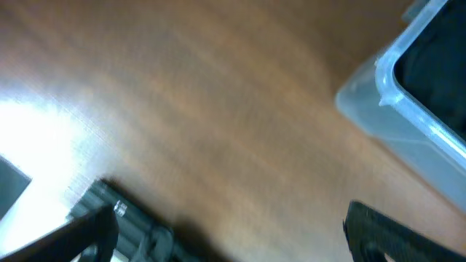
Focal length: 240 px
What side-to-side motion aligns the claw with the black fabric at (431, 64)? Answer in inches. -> right by 7.1
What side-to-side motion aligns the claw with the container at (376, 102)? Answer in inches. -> right by 5.8
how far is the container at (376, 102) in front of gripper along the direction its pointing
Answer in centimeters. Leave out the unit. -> 16.0
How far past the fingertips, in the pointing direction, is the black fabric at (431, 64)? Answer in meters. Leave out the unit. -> 0.149
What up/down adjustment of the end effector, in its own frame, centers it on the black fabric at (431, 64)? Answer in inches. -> up by 1.3
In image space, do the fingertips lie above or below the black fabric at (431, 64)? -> below
